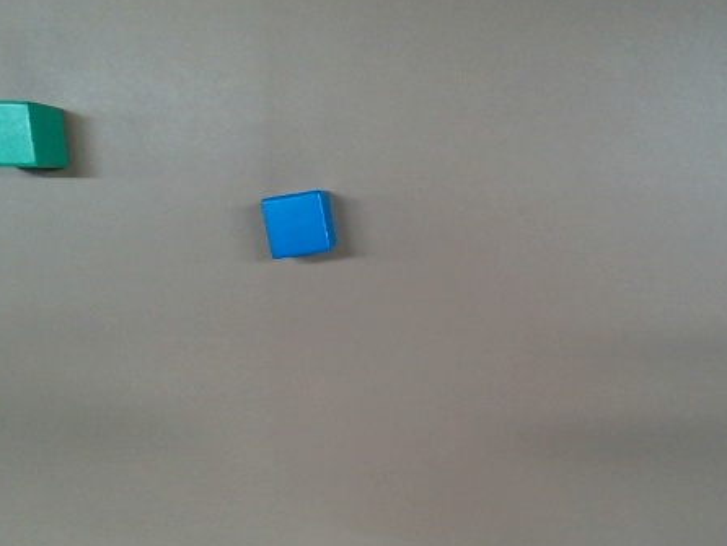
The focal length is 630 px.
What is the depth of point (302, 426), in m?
0.611
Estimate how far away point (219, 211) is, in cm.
55.8
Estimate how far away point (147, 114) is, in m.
0.537
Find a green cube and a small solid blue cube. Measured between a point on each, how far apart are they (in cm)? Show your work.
Green cube: pixel (13, 132), depth ≈ 49.3 cm
Small solid blue cube: pixel (299, 219), depth ≈ 51.8 cm
Difference across the image ≈ 23.1 cm
Depth difference = 51.8 - 49.3 = 2.5 cm
Total distance = √(difference across the image² + depth difference²) = √(23.1² + 2.5²) = 23.2 cm
